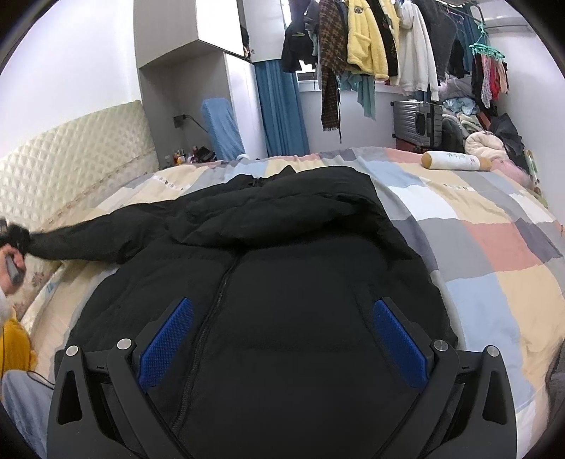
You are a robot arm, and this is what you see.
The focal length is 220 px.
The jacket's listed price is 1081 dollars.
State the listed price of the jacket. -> 1081 dollars
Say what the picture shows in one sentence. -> A black garment lies spread across a bed in a room with hanging clothes, seen from behind a pair of gripper fingers.
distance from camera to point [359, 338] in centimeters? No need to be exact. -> About 20 cm.
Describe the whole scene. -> A large black garment is spread out on a bed with a patchwork-style sheet in blue, white and peach tones, with a cream quilted panel along the left side. Behind the bed are grey and white cabinets, a blue curtain and many clothes hanging from above. Black gripper fingers with blue pads reach in from the bottom of the view.
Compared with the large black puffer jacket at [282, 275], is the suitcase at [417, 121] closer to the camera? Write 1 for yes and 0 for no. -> 0
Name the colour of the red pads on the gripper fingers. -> Blue
